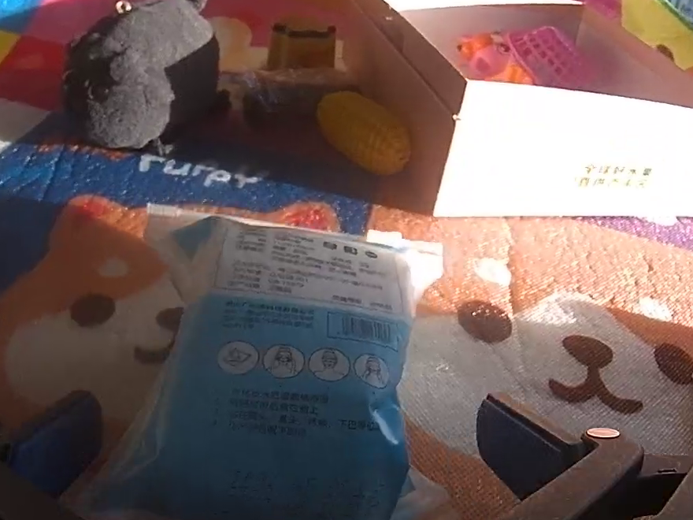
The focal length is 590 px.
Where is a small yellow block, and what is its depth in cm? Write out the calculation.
Location: (302, 46)
Edges: (269, 47), (335, 49)
Size in the image = √((335 - 269)² + (49 - 47)²) = 66 px
Actual size ≈ 4.0 cm
Depth = focal length · actual size / size in the image = 590 · 4.0 / 66 = 35.8 cm
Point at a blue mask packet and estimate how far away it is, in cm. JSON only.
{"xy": [276, 365], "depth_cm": 12.6}
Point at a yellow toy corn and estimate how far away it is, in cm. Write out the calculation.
Location: (364, 132)
Edges: (348, 158), (380, 105)
Size in the image = √((380 - 348)² + (158 - 105)²) = 62 px
Actual size ≈ 3.2 cm
Depth = focal length · actual size / size in the image = 590 · 3.2 / 62 = 30.5 cm
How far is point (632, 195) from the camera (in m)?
0.273
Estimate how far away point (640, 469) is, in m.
0.083
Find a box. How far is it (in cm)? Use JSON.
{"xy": [560, 104], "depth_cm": 23.6}
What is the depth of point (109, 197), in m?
0.259
